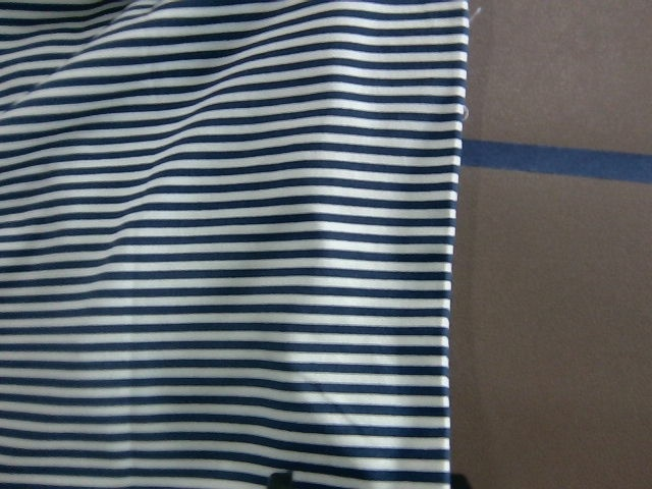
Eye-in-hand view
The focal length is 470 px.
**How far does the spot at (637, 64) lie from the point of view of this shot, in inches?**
6.6 in.

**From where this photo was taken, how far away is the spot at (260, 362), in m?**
0.161 m.

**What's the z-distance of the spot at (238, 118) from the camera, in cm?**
18.5 cm.

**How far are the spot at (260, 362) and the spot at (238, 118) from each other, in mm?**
94 mm.

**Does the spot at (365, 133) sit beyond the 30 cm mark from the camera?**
No.

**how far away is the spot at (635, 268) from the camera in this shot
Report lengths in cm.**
15.8 cm.

